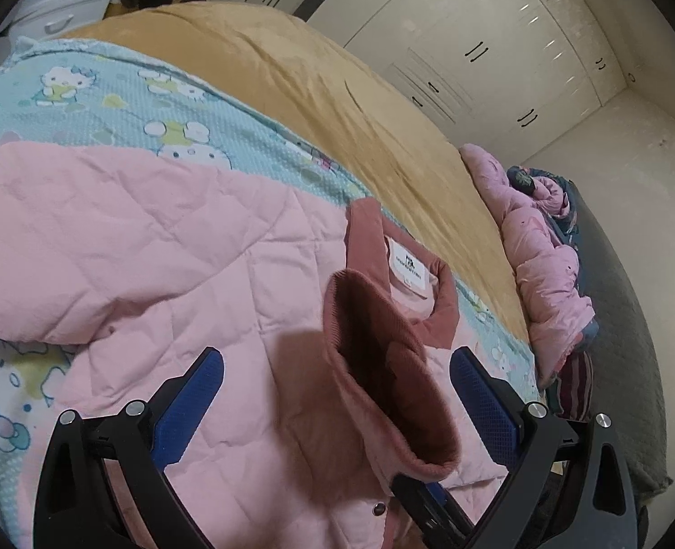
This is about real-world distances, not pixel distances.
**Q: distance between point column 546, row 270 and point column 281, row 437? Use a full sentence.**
In the real scene, point column 546, row 270 and point column 281, row 437 are separated by 102.5cm, point to point.

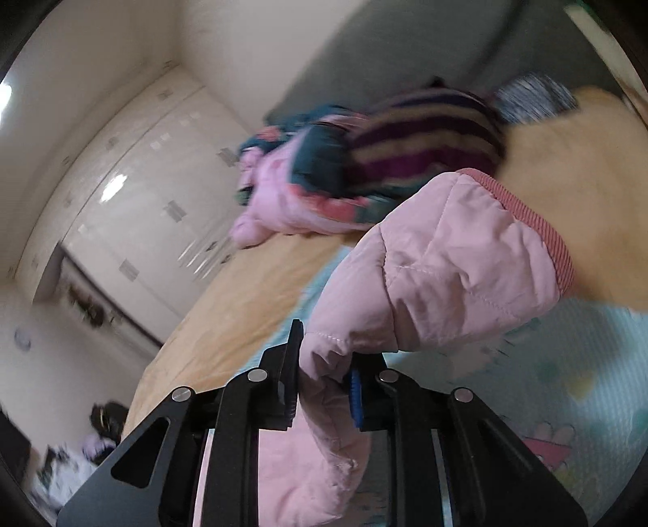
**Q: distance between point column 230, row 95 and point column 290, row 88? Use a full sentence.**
In the real scene, point column 230, row 95 and point column 290, row 88 are separated by 121.2cm, point to point.

